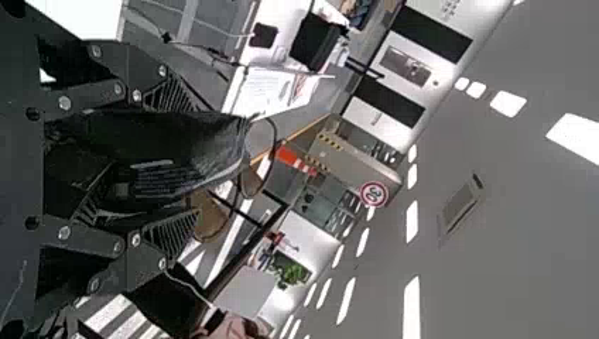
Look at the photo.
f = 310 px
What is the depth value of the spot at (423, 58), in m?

Roughly 8.252 meters from the viewpoint.

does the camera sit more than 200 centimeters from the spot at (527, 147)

Yep.

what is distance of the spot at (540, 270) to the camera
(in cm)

Roughly 222.0 centimeters from the viewpoint.

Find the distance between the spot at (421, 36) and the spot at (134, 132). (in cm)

Roughly 931.6 centimeters in a straight line.

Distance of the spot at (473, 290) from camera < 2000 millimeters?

Nope.

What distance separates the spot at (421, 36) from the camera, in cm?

Roughly 811.4 centimeters from the viewpoint.

